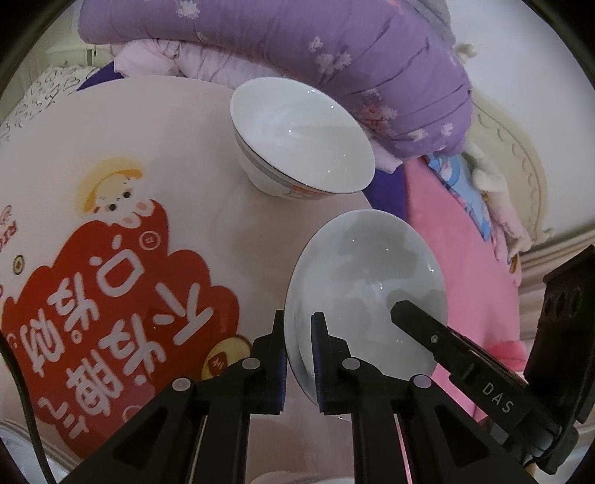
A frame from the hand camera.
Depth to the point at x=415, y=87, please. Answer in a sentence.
The camera is separated from the point at x=415, y=87 by 340 mm.

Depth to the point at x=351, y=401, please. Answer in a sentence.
The camera is separated from the point at x=351, y=401 by 67 mm.

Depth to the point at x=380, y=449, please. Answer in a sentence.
The camera is separated from the point at x=380, y=449 by 43 mm.

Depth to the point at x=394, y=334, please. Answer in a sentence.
The camera is separated from the point at x=394, y=334 by 165 mm.

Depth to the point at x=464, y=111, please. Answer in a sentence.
The camera is separated from the point at x=464, y=111 by 365 mm.

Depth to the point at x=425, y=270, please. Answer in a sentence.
The camera is separated from the point at x=425, y=270 by 160 mm.

